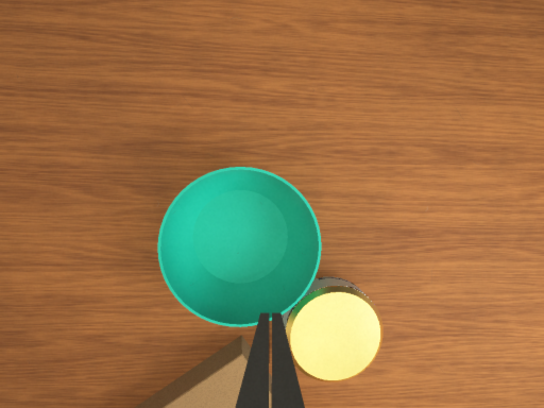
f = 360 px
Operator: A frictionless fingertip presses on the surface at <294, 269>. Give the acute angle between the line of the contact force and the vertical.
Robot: 62°.
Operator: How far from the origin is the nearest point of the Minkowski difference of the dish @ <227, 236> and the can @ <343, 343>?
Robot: 1 cm.
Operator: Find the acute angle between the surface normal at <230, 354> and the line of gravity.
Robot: 90°.
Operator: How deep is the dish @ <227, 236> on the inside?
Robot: 5 cm.
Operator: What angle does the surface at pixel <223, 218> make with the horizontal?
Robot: 0°.
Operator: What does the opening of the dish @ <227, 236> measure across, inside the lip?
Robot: 12 cm.
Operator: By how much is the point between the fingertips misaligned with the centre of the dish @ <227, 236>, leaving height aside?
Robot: 1 cm.
